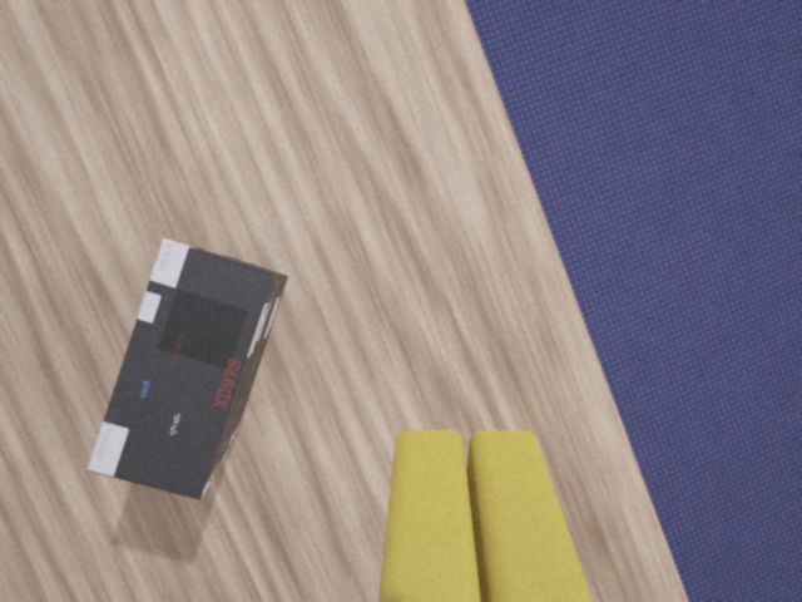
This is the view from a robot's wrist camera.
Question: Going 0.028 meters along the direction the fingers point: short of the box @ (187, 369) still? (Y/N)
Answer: Y

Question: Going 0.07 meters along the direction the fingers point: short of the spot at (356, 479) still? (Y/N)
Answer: Y

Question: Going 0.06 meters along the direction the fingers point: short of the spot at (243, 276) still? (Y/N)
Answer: Y

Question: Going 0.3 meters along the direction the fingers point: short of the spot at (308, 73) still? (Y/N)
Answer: N

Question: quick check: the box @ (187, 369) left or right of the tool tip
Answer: left

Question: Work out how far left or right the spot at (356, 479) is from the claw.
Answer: left 2.9 centimeters

